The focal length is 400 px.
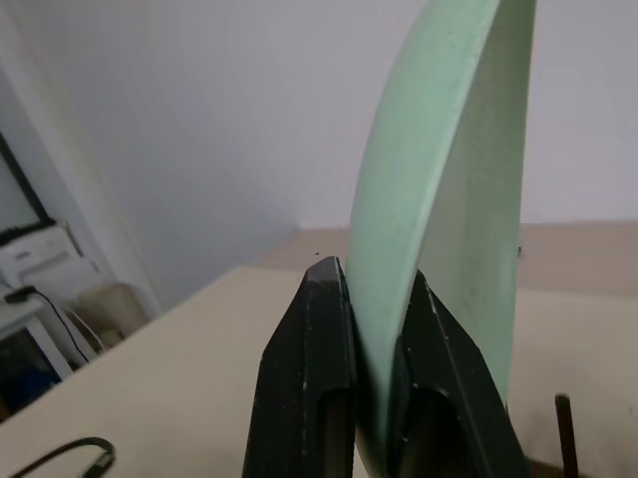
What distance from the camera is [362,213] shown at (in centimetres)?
6.8

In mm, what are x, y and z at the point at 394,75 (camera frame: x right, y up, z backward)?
(15, 30, -73)

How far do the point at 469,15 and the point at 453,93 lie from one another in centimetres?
1.4

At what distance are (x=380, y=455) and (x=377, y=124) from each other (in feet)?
0.185

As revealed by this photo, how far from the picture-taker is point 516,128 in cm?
15.4

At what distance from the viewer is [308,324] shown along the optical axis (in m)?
0.063

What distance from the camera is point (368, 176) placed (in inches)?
2.69

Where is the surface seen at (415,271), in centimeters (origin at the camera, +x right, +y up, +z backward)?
(1.6, -0.5, -6.0)

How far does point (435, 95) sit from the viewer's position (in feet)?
0.200

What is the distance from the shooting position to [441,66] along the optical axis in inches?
2.44

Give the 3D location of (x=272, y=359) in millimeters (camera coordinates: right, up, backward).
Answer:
(-6, -19, -60)

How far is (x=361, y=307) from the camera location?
66mm

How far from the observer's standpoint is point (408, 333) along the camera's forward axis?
0.198ft

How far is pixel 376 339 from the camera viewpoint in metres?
0.063
